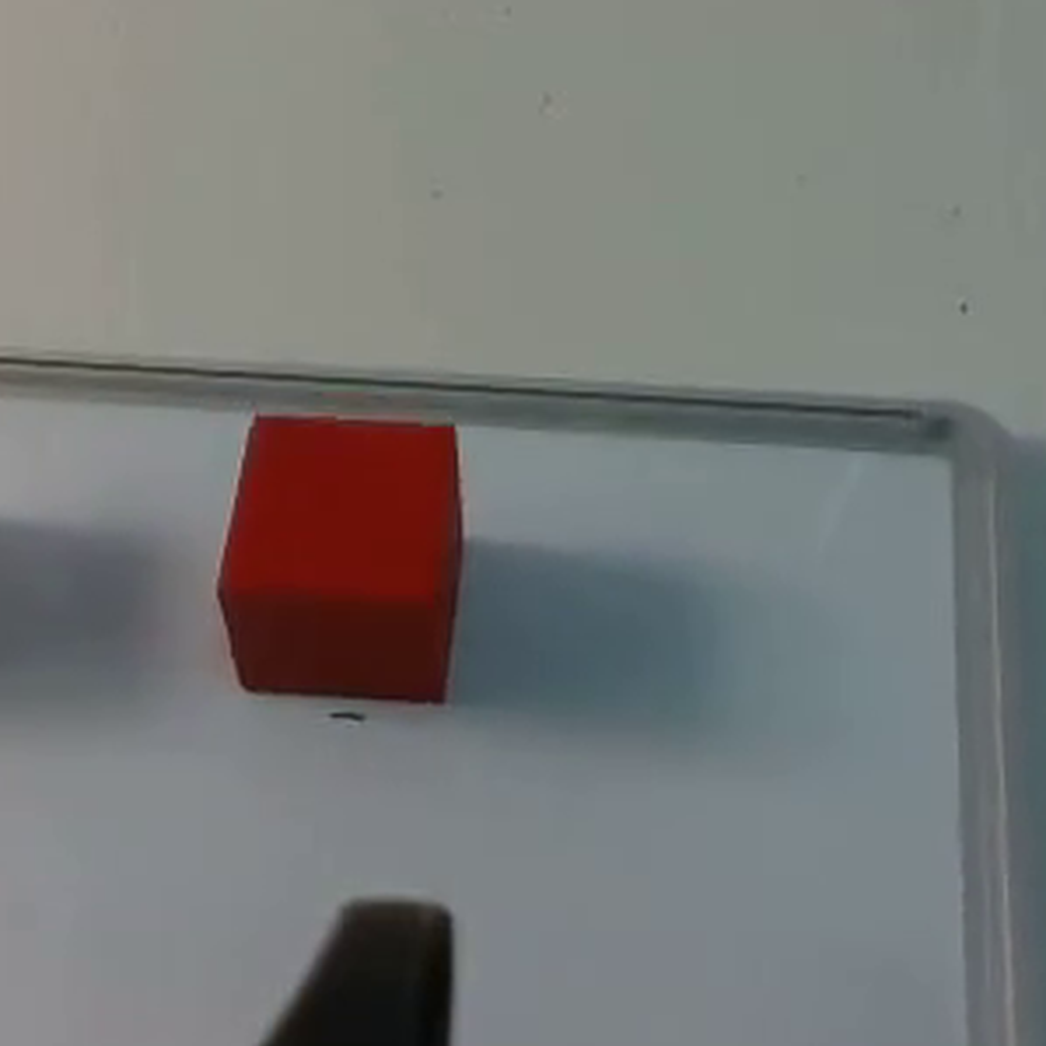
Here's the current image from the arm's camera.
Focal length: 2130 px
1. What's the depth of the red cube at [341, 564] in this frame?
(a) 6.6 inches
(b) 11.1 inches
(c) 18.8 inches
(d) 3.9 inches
(c) 18.8 inches
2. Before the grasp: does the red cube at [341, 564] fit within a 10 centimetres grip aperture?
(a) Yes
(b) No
(a) Yes
